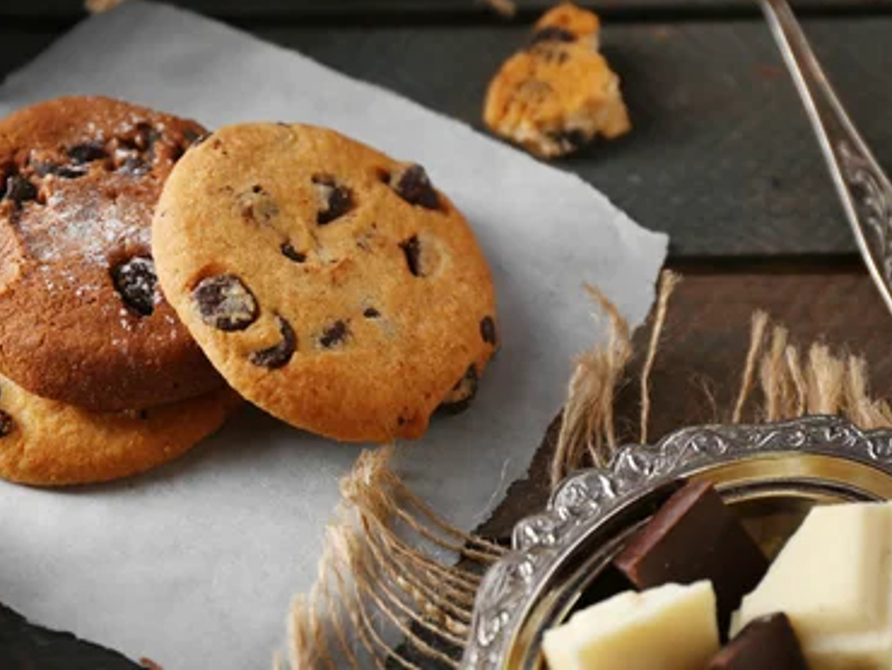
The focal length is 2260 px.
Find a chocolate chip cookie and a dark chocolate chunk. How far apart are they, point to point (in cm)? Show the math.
Chocolate chip cookie: at (326, 280), depth: about 40.0 cm
Dark chocolate chunk: at (695, 548), depth: about 34.9 cm
Difference in the image plane: about 6.7 cm
Depth difference = 40.0 - 34.9 = 5.1 cm
Total distance = sqrt(difference in the image plane^2 + depth difference^2) = sqrt(6.7^2 + 5.1^2) = 8.4 cm
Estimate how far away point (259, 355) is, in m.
0.387
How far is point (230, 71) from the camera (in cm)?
46.8
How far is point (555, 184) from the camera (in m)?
0.448
